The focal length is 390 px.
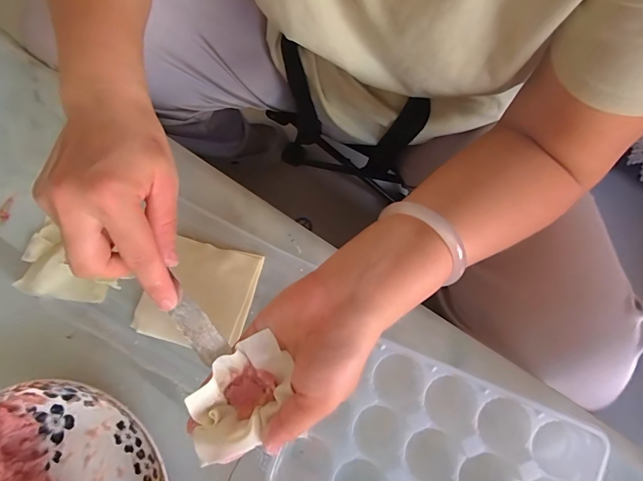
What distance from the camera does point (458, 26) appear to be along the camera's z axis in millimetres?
230

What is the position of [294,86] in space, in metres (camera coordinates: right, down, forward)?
(-0.033, -0.191, 0.470)

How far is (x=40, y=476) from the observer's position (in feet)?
1.051

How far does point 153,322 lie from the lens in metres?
0.338

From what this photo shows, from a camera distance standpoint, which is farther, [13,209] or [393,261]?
[13,209]

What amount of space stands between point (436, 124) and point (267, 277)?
0.808 ft

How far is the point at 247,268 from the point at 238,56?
0.892 feet

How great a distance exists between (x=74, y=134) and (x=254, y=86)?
298 mm

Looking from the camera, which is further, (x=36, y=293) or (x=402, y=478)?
(x=36, y=293)

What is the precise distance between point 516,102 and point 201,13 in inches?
13.06

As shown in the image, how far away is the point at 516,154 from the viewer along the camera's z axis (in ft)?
0.898

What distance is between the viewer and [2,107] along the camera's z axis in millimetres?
371

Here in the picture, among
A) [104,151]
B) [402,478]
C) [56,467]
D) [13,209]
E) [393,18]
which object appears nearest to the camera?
[104,151]

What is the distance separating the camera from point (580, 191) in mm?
291

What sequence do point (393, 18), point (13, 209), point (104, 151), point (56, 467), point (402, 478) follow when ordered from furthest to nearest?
1. point (13, 209)
2. point (56, 467)
3. point (402, 478)
4. point (393, 18)
5. point (104, 151)

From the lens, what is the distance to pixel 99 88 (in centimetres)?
24.0

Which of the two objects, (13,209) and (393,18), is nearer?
(393,18)

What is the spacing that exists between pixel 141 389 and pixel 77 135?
0.723 ft

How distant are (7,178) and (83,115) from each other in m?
0.202

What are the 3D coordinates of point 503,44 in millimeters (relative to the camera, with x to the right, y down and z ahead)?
(114, -123, 236)

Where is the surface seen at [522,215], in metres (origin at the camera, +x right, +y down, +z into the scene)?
(0.145, -0.018, 0.276)

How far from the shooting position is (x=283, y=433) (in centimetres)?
24.1

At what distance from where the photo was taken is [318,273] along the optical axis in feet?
0.819
